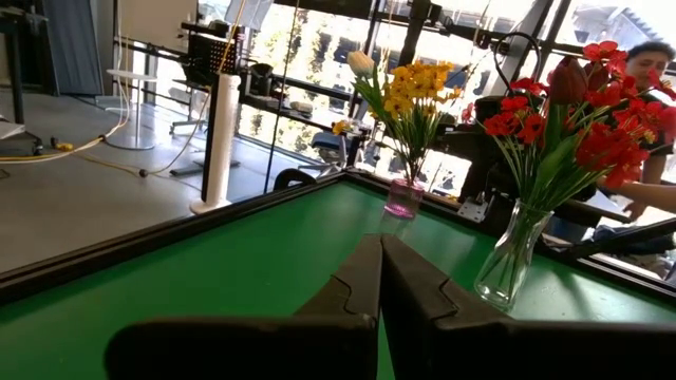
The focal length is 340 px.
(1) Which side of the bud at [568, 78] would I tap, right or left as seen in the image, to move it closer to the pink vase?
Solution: Right
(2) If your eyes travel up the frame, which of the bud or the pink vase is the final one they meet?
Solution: The bud
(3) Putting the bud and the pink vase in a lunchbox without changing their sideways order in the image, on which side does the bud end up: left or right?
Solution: Right
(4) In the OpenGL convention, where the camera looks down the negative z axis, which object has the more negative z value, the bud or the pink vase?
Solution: The pink vase
